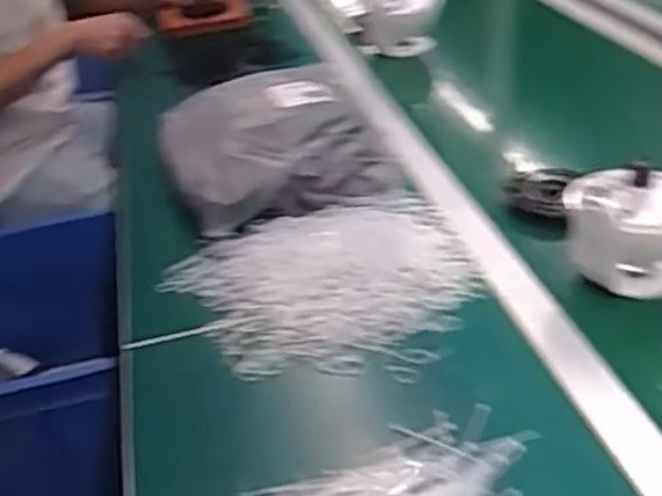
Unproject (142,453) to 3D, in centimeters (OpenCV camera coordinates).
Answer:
(-15.7, 17.1, 65.1)

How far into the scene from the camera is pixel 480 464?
57.1 cm

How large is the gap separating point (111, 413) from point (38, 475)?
145 millimetres

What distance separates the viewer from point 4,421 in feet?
3.203

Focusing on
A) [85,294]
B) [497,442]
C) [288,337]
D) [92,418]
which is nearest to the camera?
[497,442]

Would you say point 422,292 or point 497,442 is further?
point 422,292

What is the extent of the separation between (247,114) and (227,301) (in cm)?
27.7

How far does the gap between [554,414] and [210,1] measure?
1.031 metres

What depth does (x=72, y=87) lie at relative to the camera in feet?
4.825

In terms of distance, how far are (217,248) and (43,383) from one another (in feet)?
0.993

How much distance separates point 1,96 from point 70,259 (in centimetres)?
27.8

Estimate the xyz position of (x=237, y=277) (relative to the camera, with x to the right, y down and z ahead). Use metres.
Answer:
(-0.093, 0.029, 0.780)

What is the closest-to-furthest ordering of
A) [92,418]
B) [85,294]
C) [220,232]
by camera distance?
[220,232] → [92,418] → [85,294]

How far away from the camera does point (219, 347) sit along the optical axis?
70.5 centimetres

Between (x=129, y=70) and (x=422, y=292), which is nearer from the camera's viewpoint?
(x=422, y=292)

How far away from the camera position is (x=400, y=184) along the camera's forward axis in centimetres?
90.0

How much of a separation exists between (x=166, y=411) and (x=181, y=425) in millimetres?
30

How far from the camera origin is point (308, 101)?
3.233 ft

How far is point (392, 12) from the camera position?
130.1 cm

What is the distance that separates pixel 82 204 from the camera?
4.174ft

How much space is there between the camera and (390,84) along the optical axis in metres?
1.396

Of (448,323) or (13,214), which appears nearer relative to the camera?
(448,323)

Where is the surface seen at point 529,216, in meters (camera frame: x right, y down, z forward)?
(0.208, -0.033, 0.833)
